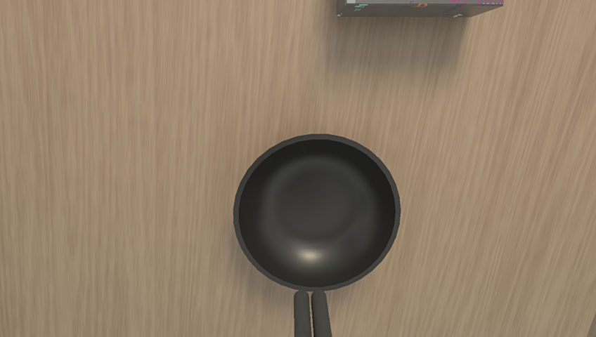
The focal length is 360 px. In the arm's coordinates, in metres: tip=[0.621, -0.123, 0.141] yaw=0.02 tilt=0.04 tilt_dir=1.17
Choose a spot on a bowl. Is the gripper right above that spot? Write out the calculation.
Bowl: pixel (316, 212)
Going straight down, the gripper lands at: (303, 238)
Offset right in the picture ≈ 0.008 m
Offset up in the picture ≈ 0.018 m
Picture right, in the arm's axes = (cos(yaw), sin(yaw)) = (cos(0.02), sin(0.02)) = (1.000, 0.020)
Picture up, in the arm's axes = (-sin(yaw), cos(yaw)) = (-0.020, 1.000)
Move = offset right × picture right + offset up × picture up = 0.008 × (1.000, 0.020) + 0.018 × (-0.020, 1.000) = (0.008, 0.018) m
New position = tip + move = (0.621, -0.123) + (0.008, 0.018) = (0.629, -0.105) m
Distance to move = √(0.008² + 0.018²) = 0.01970 m
Lined up (within 0.02 m)? 0.01970 < 0.02, so yes
